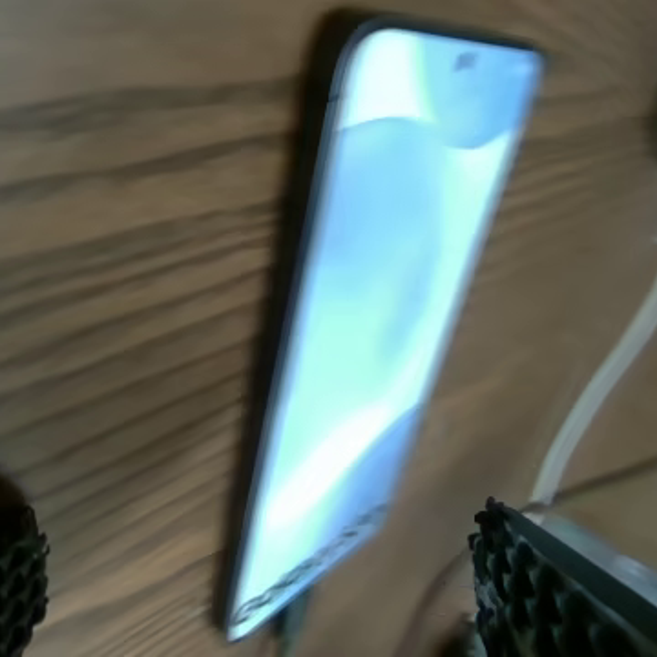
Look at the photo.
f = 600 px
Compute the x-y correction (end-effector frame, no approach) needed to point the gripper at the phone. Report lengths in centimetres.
right 3.2, then up 6.2
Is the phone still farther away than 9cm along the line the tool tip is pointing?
no
